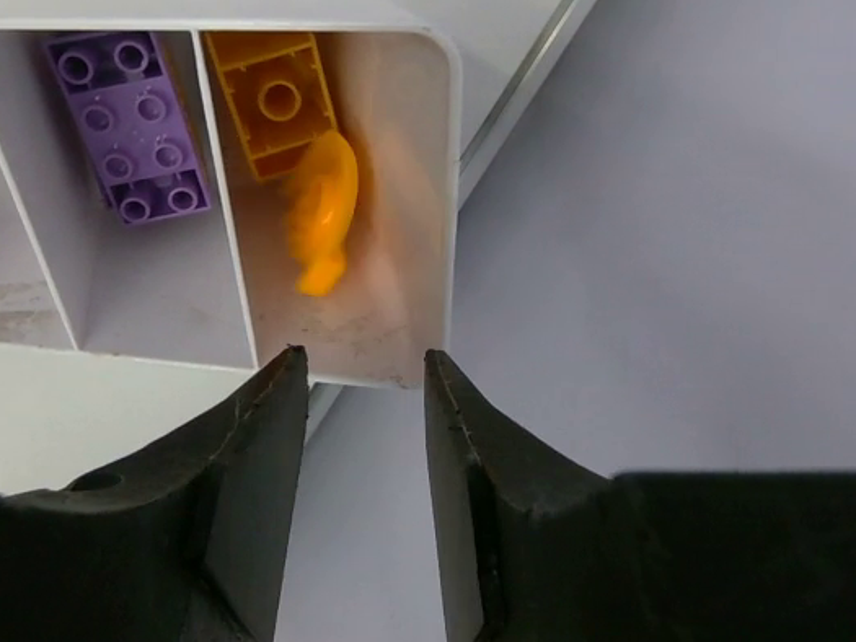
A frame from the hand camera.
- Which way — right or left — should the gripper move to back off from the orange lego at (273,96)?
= right
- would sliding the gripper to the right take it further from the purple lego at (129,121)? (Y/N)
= Y.
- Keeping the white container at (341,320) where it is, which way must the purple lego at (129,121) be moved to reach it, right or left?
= right
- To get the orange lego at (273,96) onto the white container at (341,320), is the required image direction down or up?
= down
